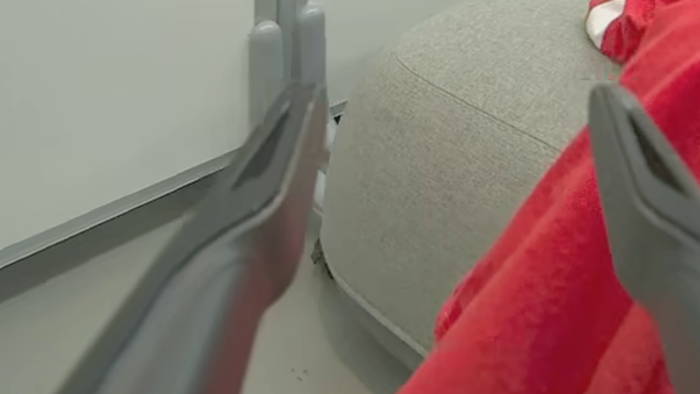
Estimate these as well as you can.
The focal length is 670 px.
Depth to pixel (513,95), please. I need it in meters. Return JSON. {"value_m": 0.460}
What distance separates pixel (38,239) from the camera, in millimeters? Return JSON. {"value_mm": 695}
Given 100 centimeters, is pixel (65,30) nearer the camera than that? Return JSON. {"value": true}
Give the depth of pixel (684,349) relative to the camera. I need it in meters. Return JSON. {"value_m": 0.072}
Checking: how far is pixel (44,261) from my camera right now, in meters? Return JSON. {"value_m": 0.773}
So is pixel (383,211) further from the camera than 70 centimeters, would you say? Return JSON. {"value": false}
